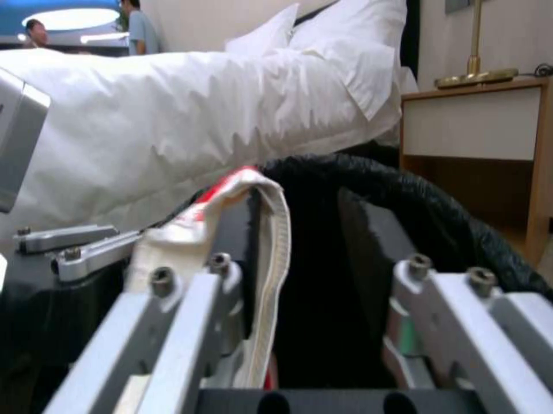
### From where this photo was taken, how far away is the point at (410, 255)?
8.3 cm

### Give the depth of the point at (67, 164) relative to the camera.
42.3 cm

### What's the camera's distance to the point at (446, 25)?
121.8 cm

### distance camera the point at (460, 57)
119.2 cm

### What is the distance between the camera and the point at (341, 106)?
86.2 cm

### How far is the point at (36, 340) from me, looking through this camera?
11.1 cm

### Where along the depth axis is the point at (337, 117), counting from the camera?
85.1 cm

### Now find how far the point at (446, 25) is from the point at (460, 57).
12.7 cm

